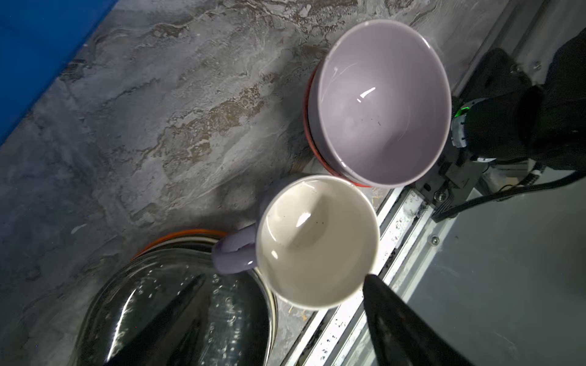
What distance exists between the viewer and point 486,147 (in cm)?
21.0

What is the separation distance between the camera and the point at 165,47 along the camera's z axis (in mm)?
200

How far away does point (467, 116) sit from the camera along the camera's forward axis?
0.755 feet

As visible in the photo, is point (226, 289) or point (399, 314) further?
point (226, 289)

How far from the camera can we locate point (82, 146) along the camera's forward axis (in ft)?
0.623

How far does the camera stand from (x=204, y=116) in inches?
8.14

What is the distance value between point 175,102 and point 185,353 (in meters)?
0.193

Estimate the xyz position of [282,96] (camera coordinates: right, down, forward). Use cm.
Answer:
(-0.7, -7.6, 21.9)

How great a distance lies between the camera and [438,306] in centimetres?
24.6

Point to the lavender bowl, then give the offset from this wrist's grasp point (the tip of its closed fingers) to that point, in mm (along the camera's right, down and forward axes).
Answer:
(384, 101), offset (93, -114, 103)

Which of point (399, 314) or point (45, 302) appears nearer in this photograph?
point (399, 314)

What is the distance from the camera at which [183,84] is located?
8.00 inches

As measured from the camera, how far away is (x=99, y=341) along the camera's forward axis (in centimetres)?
15.9

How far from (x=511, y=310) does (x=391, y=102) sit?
304 mm

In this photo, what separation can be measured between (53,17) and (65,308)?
0.246 metres

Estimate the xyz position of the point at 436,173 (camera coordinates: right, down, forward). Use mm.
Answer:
(172, 1, 237)

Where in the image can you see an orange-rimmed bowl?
(308, 133)

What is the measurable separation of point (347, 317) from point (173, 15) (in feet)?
1.151

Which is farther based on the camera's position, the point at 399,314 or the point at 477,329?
the point at 477,329
